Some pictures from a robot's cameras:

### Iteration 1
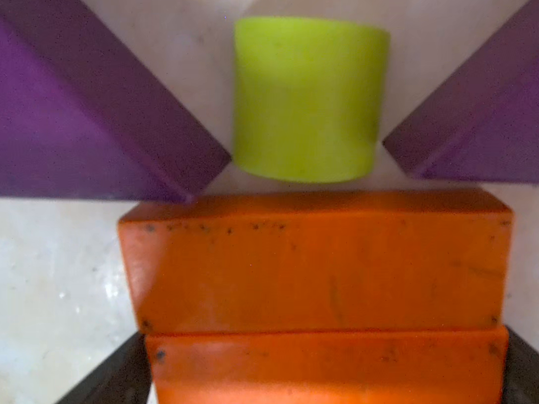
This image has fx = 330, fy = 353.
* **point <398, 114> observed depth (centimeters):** 7.9
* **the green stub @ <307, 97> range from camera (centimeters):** 6.4

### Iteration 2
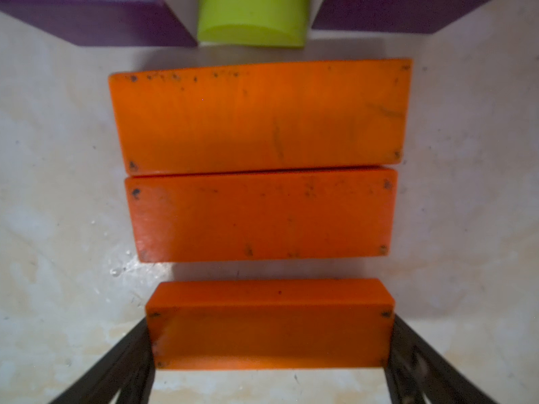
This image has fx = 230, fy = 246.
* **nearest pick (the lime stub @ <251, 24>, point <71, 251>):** lime stub @ <251, 24>
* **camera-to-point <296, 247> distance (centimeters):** 8.0

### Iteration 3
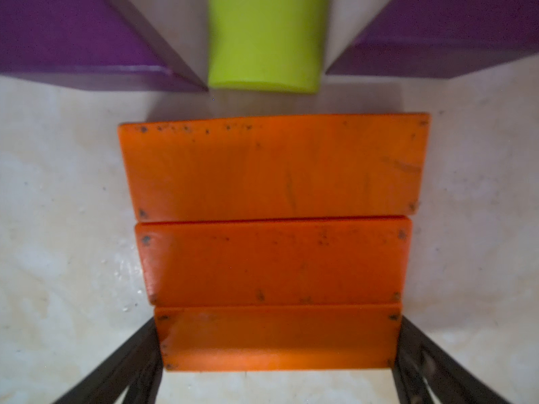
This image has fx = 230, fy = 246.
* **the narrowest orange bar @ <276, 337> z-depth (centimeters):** 8.4
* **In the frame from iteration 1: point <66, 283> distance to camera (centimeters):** 10.8
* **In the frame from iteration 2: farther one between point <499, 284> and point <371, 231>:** point <499, 284>

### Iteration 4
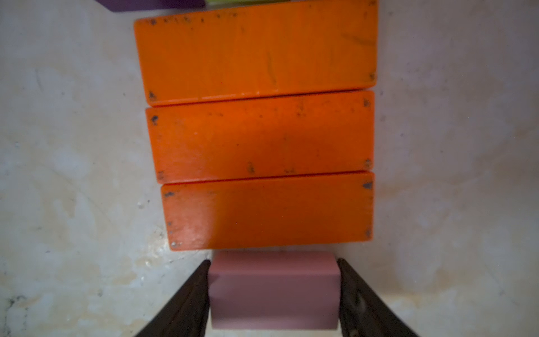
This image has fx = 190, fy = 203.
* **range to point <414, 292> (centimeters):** 10.3

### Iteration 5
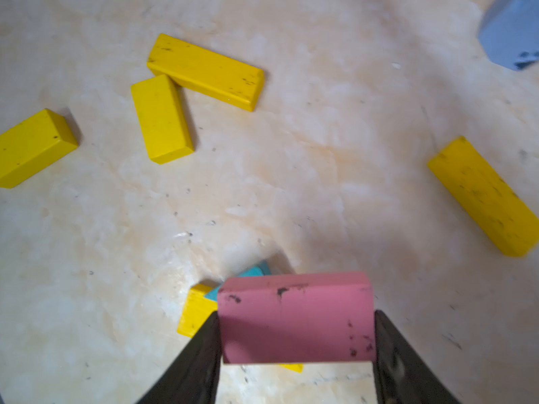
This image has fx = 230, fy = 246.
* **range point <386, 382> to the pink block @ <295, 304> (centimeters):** 4.0
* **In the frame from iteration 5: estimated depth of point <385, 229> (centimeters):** 17.7
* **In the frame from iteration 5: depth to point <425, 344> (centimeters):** 16.4
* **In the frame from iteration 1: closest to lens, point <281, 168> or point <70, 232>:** point <281, 168>
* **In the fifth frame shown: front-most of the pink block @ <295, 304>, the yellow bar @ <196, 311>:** pink block
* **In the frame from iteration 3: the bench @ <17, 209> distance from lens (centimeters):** 8.7
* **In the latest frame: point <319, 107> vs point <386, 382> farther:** point <319, 107>
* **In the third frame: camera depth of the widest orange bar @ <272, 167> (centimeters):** 6.6
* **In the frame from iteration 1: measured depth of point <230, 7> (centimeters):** 7.7
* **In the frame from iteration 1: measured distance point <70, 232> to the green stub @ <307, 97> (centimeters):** 7.8
